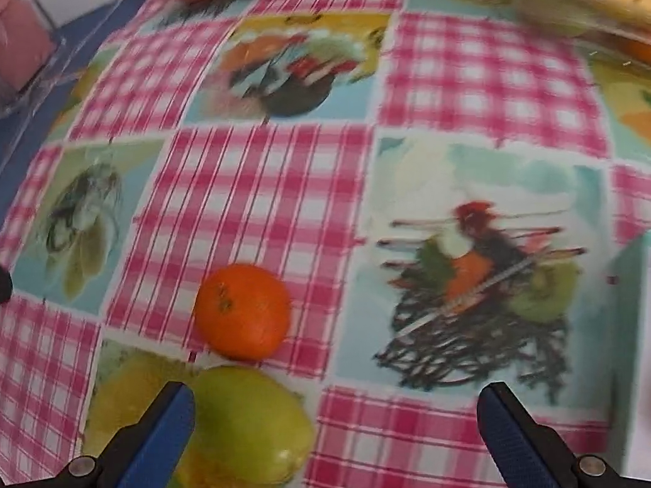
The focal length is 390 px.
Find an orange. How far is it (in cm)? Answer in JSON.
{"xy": [244, 311], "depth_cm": 13.7}
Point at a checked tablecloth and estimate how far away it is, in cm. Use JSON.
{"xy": [436, 478], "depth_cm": 13.1}
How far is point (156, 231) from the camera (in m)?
0.193
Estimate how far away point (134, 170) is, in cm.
21.2
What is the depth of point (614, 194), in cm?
14.9
